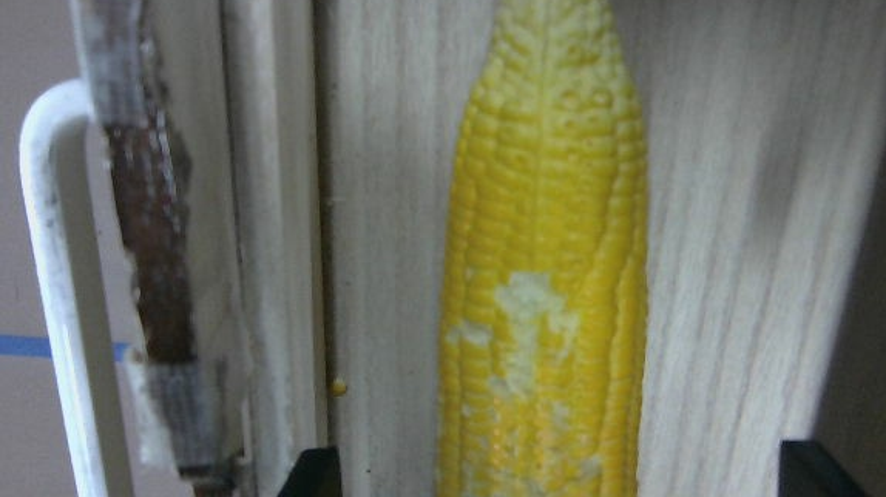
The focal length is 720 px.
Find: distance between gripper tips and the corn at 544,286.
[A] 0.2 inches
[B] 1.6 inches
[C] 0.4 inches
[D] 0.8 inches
B
